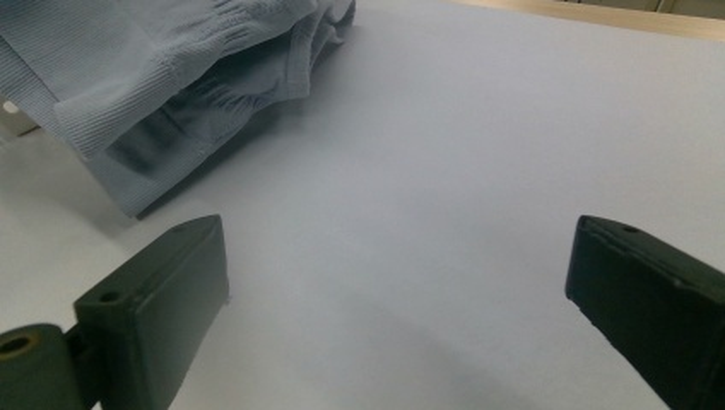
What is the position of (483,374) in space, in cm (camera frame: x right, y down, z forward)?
(4.6, 6.5, 14.0)

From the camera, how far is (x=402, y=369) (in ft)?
0.474

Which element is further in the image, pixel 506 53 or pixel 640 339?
pixel 506 53

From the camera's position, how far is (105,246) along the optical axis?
205mm

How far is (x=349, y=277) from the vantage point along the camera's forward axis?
175 mm

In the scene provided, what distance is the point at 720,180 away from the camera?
0.191 metres

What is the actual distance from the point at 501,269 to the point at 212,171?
0.182 meters

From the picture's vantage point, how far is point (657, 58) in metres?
0.273

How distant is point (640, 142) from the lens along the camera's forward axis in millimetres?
216

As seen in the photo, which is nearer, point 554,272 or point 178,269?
point 178,269

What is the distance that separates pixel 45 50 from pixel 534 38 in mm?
339

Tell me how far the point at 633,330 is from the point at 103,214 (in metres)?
0.259

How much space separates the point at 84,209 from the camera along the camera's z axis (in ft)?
0.748

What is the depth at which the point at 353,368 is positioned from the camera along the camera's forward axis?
0.481 feet

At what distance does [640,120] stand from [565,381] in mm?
181

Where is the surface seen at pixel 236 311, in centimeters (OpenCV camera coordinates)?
(-5.7, 4.9, 16.9)

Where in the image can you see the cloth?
(173, 94)

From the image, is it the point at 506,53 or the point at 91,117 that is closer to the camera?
the point at 91,117
